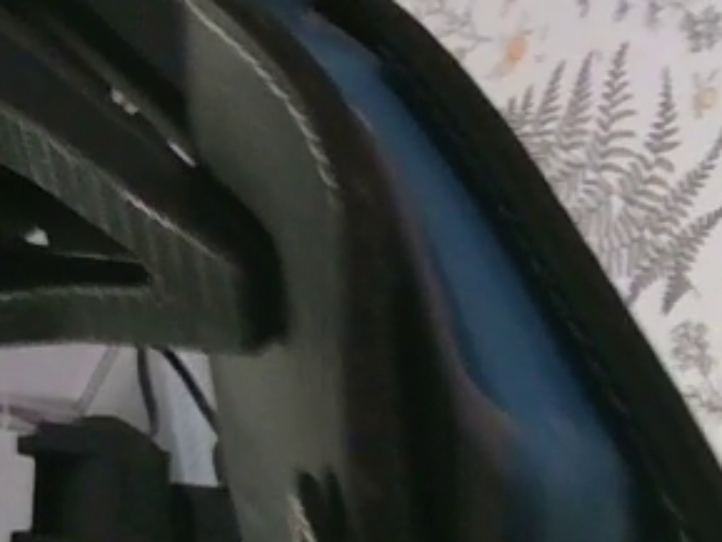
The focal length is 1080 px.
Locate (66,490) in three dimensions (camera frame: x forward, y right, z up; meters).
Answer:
(0.486, -0.134, -0.099)

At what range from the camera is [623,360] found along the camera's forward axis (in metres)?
0.081

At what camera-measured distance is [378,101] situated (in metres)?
0.093

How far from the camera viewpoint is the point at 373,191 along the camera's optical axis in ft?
0.285

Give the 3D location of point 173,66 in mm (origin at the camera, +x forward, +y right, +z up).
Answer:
(133, -24, 26)

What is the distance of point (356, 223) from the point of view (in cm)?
8.7

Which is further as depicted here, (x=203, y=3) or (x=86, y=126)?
(x=86, y=126)

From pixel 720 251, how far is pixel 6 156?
1.007 ft

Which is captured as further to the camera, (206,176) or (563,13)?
(563,13)

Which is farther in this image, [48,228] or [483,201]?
[48,228]

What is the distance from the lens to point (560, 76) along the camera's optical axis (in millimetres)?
474

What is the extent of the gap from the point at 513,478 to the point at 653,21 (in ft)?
1.266

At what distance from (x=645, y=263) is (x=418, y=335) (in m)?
0.341

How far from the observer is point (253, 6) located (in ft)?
0.323

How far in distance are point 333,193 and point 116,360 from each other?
770 mm

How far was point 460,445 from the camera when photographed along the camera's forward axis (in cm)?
8.4

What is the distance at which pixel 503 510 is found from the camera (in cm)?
8.3
